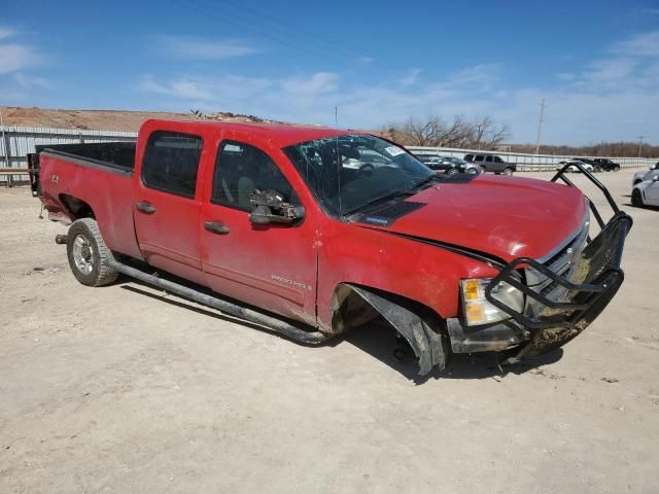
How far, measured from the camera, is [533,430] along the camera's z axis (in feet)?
9.94

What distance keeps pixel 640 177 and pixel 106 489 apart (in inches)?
768

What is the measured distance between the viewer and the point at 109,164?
538 centimetres

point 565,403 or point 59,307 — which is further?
point 59,307

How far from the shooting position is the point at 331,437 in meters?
2.99

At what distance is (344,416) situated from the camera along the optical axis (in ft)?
10.5

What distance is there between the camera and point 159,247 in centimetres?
476

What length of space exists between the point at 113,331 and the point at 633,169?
7844 centimetres

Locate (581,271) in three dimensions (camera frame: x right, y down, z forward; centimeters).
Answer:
(194, 19, 389)

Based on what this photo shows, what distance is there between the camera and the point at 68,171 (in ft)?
18.8

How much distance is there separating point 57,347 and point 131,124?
208 ft

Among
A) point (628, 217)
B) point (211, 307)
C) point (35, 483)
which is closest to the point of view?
point (35, 483)

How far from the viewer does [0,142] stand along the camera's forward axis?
66.7 ft

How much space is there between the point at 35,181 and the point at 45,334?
3065mm

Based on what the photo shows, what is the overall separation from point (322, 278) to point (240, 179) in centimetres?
113

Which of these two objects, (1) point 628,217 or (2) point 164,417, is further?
(1) point 628,217

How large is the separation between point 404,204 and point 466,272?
3.00ft

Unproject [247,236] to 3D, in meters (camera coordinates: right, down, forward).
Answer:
(-0.64, -0.08, 3.93)

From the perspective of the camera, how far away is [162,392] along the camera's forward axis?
3.50 metres

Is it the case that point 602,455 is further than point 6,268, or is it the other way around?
point 6,268

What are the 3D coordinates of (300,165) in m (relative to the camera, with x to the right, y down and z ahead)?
(-0.22, -0.62, 3.81)

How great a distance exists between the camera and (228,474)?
267 cm

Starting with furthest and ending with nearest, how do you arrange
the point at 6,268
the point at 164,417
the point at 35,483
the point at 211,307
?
1. the point at 6,268
2. the point at 211,307
3. the point at 164,417
4. the point at 35,483
